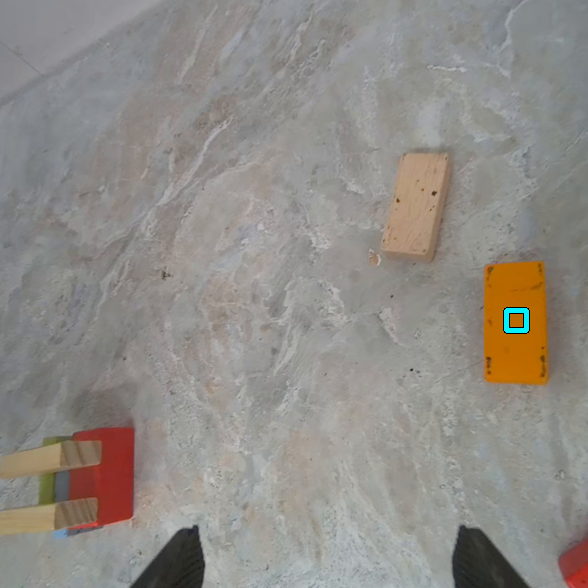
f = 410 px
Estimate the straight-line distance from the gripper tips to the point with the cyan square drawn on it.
156 mm
